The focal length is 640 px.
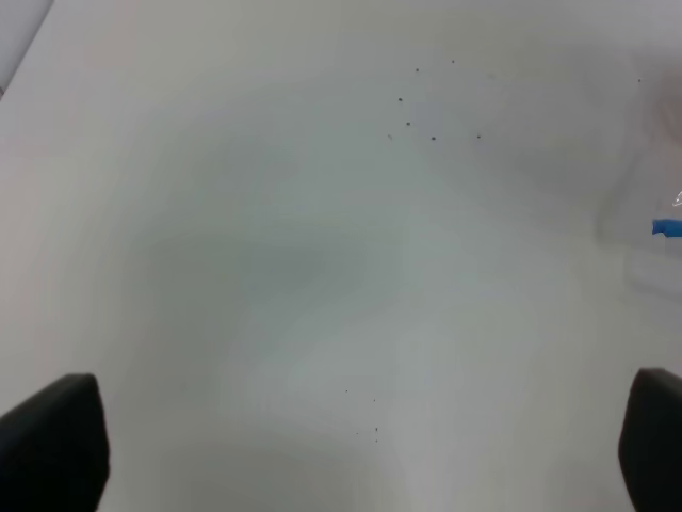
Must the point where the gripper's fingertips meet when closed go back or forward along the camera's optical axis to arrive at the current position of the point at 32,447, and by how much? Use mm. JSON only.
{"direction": "back", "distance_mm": 26}

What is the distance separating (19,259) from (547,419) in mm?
365

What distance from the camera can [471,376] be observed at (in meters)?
0.400

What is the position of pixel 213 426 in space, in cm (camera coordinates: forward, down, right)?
(38.8, 9.9, -8.0)

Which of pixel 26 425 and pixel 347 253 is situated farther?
pixel 347 253

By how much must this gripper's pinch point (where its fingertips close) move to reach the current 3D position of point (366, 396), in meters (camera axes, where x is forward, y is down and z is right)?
(0.272, 0.053, 0.008)

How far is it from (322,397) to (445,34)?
32.0 cm

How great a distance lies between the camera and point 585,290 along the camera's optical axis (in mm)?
430

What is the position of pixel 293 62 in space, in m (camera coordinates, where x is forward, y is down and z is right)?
(0.532, -0.162, -0.044)

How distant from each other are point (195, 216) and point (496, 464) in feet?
0.865

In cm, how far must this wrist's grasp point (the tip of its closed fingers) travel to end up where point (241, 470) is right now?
27.0

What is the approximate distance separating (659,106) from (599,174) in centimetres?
8.1

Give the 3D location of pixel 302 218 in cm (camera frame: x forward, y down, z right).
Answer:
(46.5, -3.0, -3.2)

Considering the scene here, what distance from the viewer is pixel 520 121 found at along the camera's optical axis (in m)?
0.494

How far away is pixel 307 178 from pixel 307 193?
0.042 ft

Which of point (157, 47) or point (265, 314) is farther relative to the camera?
point (157, 47)

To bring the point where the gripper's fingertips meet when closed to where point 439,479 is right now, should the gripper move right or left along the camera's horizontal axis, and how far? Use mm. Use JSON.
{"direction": "right", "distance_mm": 48}

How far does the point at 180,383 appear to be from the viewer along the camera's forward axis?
0.406 metres

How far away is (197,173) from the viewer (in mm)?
485

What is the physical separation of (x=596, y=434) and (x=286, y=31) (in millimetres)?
393

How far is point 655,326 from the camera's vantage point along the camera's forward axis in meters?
0.414

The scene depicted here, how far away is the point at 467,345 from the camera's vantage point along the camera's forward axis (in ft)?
1.353

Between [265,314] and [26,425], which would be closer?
[26,425]

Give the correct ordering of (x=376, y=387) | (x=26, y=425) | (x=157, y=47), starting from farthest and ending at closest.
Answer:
(x=157, y=47)
(x=376, y=387)
(x=26, y=425)

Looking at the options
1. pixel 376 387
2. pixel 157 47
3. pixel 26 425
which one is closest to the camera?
pixel 26 425

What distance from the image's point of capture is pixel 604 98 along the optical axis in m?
0.501

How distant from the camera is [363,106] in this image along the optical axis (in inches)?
19.98
